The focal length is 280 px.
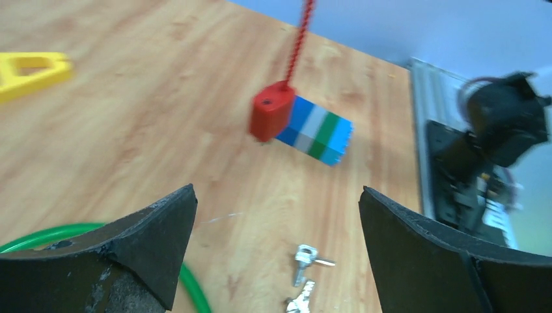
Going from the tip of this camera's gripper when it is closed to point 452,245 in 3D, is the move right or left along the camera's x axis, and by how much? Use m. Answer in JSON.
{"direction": "right", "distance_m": 0.049}

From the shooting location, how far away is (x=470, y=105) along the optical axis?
35.7 centimetres

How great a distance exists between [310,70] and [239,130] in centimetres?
20.1

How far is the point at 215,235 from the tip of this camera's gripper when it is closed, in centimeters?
16.0

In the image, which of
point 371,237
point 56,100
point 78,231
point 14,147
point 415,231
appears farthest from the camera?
point 56,100

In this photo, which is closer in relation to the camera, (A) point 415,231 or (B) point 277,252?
(A) point 415,231

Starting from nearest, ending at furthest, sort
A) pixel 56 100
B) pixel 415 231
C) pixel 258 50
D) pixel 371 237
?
pixel 415 231 → pixel 371 237 → pixel 56 100 → pixel 258 50

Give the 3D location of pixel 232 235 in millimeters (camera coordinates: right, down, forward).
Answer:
(-50, 78, 287)

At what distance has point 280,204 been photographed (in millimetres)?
323

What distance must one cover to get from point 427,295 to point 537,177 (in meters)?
0.566

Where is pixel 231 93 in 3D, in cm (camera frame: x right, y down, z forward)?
(-7.3, -9.6, 41.1)

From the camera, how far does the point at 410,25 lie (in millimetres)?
572

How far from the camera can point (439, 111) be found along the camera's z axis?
51.9 cm

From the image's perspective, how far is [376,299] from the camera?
0.285m

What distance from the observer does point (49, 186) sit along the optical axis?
0.271 metres

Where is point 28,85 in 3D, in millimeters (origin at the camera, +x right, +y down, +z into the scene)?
(-290, -85, 320)

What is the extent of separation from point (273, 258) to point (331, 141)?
0.161 metres

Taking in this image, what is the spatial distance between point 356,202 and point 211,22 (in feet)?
1.329

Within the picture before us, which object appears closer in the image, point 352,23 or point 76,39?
point 76,39

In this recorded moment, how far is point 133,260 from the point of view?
0.271 ft

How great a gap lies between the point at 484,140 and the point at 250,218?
0.291m

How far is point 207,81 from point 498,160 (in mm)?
398

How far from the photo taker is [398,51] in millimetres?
620

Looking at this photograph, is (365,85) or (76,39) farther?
(365,85)

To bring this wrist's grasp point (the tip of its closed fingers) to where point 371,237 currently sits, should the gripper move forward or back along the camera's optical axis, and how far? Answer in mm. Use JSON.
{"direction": "back", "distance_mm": 23}

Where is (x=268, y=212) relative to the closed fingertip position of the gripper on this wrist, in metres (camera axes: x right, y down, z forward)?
(-0.013, 0.041, 0.164)

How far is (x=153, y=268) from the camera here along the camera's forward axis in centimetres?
9.7
